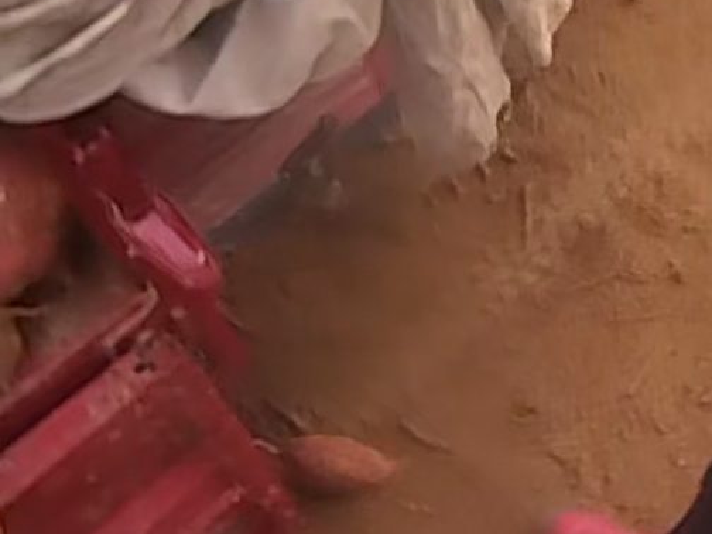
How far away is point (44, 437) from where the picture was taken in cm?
88.2

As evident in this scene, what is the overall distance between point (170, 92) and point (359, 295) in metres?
0.860

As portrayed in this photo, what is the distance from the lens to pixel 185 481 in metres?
1.021

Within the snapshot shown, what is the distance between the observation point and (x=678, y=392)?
1.417 meters

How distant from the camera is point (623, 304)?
1.493 m

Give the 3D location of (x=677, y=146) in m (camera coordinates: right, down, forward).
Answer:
(0.481, -0.180, 1.603)

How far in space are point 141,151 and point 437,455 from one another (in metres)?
0.539

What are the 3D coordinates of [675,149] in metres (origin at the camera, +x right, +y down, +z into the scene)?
(0.479, -0.176, 1.602)

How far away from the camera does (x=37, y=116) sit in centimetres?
69.9

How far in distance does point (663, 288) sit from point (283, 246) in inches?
21.87

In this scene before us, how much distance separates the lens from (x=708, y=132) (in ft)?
5.259

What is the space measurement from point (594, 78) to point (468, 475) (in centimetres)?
67.1

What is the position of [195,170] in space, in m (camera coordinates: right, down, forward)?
(-0.167, -0.102, 1.219)

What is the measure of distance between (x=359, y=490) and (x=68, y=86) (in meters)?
0.826

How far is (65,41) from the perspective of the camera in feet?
2.205

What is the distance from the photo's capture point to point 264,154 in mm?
1241

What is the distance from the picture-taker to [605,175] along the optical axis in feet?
5.240

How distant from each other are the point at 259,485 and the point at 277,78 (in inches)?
18.41
